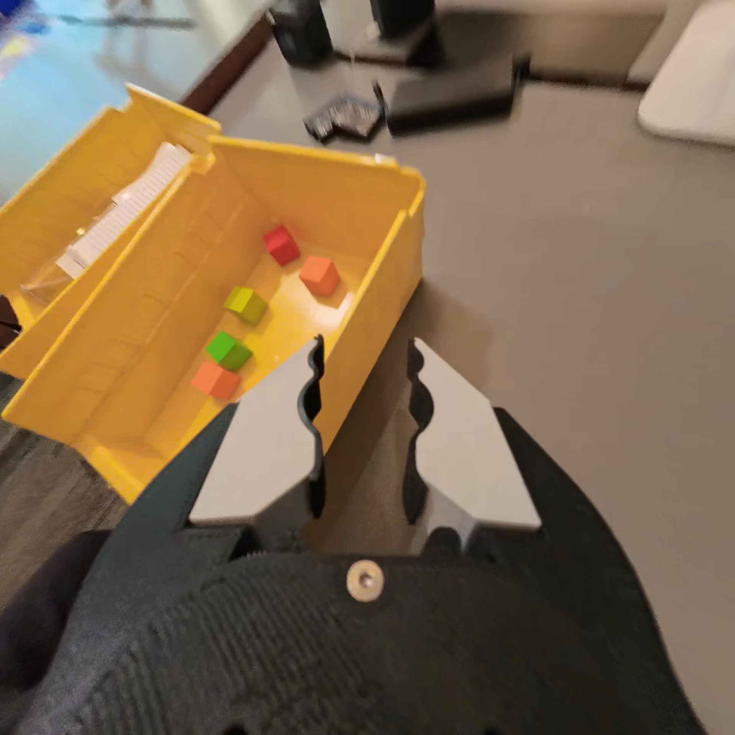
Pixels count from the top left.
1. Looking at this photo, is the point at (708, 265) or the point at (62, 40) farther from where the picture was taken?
the point at (62, 40)
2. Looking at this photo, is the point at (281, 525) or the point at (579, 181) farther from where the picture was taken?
the point at (579, 181)
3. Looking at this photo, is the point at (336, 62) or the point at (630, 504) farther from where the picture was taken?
the point at (336, 62)
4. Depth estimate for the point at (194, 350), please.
328mm
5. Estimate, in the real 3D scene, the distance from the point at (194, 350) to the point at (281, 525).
314mm
